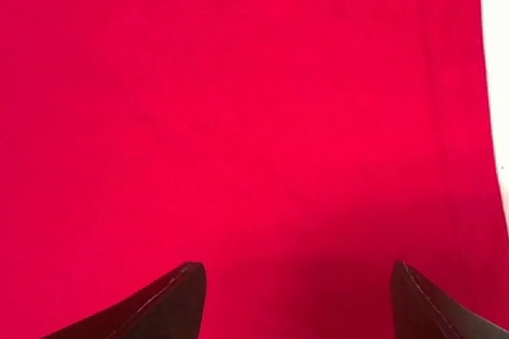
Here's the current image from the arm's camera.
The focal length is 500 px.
Measured against the claw, the red fabric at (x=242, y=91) lies left.
The fingertips would come level with the red fabric after a forward move of 102 millimeters.
